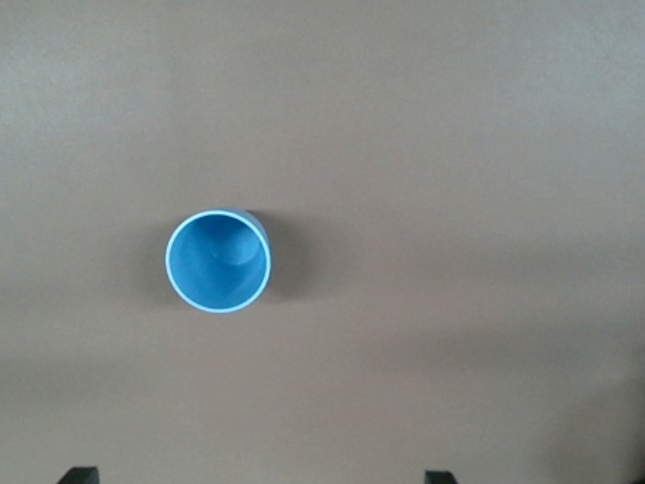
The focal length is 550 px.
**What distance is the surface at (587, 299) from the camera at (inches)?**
Somewhere near 21.2 in.

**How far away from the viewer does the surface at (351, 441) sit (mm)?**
Maybe 557 mm.

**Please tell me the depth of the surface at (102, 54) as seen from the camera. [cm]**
About 48.3 cm from the camera.

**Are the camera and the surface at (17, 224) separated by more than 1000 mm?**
no

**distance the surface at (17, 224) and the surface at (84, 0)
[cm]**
Around 20.8 cm, point to point.

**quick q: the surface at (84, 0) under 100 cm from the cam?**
yes

